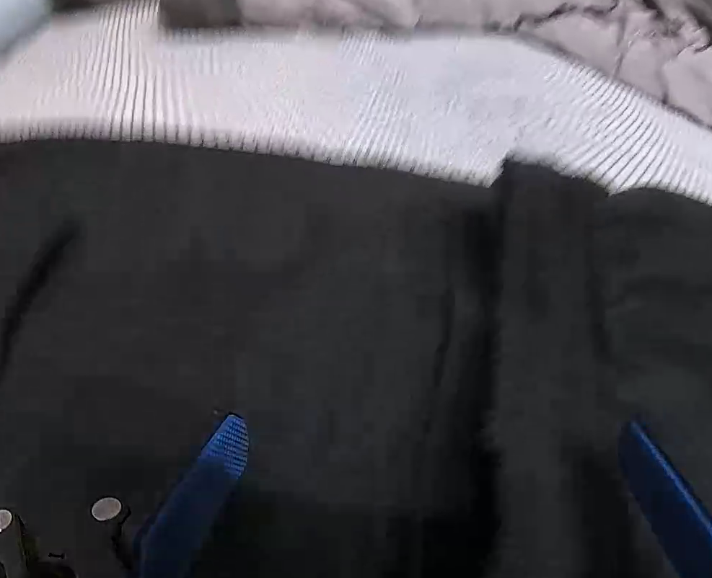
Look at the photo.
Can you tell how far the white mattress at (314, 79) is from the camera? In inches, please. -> 18.0 inches.
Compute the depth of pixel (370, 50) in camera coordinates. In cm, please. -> 53.1 centimetres.
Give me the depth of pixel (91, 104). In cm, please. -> 40.3 centimetres.
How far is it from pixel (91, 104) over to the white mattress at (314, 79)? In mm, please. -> 258 millimetres.
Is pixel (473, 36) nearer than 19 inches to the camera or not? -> No.
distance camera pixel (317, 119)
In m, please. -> 0.401 metres.
